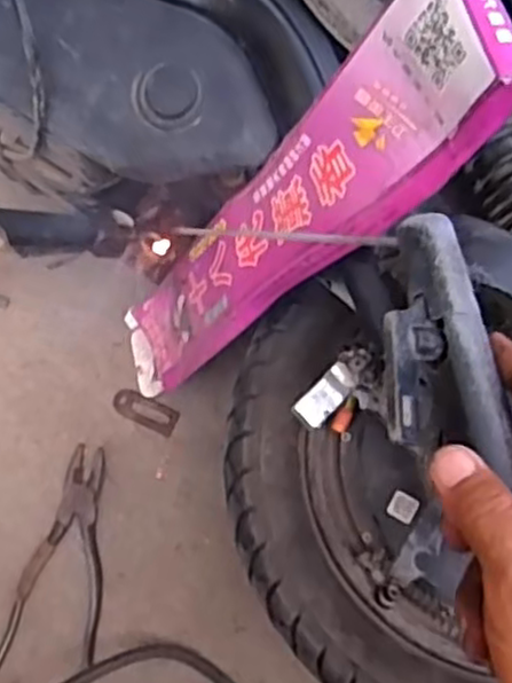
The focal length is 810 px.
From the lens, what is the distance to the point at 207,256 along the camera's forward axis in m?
0.602

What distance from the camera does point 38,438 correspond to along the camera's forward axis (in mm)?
759

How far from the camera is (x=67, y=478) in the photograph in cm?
74.5

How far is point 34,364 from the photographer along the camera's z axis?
77.7cm

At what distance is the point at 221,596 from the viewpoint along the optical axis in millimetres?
728

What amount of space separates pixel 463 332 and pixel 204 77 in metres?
0.276

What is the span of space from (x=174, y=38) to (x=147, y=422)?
369mm

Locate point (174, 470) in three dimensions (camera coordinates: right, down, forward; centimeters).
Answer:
(-7.5, 11.8, 75.6)

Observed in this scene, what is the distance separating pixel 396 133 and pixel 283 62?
140 millimetres

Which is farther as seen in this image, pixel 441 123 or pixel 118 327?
pixel 118 327

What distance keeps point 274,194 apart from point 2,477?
1.302ft

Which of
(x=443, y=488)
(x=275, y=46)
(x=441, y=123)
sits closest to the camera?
(x=443, y=488)

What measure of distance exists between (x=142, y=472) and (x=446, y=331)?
0.465 meters

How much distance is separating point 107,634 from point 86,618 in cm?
2.2

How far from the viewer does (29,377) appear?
2.540ft

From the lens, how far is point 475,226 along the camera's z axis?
1.285ft

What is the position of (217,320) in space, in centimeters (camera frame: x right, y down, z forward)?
(-2.9, -1.6, 60.1)

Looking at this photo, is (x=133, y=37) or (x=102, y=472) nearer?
(x=133, y=37)

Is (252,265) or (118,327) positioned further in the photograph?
(118,327)

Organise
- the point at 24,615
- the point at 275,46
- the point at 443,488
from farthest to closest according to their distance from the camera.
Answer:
the point at 24,615
the point at 275,46
the point at 443,488

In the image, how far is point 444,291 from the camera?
0.349 m

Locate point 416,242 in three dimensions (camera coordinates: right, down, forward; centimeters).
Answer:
(7.1, -4.4, 35.8)

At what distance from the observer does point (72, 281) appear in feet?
2.575
